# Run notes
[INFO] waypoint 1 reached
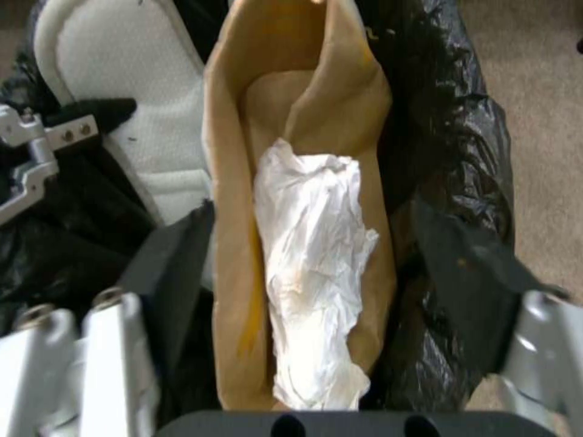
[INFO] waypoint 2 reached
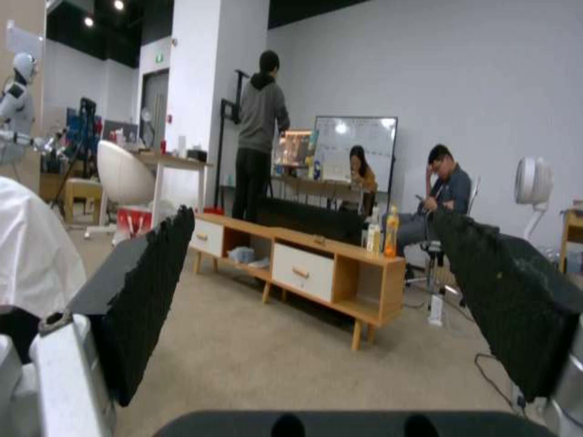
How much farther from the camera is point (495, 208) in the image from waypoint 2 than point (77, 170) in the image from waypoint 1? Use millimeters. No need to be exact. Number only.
3464
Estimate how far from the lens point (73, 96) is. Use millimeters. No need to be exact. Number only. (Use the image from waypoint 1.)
185
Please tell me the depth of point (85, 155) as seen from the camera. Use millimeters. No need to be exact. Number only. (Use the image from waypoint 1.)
191
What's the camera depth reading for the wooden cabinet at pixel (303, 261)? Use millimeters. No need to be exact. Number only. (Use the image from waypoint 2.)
1757
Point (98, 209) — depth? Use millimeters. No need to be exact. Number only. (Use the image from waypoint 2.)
3460
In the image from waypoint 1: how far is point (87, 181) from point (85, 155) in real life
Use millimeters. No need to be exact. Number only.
14
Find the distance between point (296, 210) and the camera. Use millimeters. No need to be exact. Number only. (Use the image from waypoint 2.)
2112
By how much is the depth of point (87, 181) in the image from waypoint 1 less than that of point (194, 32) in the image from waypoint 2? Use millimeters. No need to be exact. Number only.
4094
